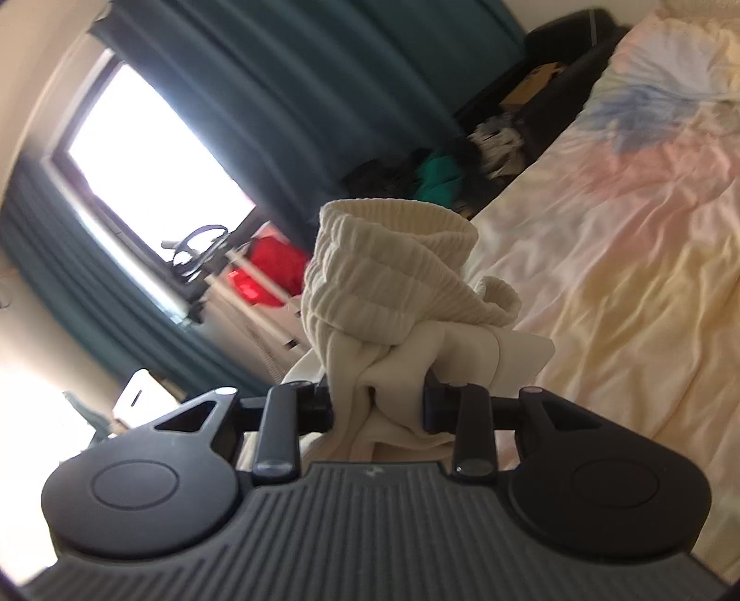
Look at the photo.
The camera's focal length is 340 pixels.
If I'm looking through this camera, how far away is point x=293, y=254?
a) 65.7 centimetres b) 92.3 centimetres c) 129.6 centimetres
c
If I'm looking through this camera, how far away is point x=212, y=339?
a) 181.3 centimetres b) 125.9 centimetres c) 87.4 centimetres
a
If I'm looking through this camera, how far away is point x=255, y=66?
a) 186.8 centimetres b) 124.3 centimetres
b
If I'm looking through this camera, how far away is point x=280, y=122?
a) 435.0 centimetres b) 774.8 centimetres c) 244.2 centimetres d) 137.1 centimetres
d
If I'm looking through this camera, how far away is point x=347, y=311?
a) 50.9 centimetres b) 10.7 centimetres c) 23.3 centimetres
b
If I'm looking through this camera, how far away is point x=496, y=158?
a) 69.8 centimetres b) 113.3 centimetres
b
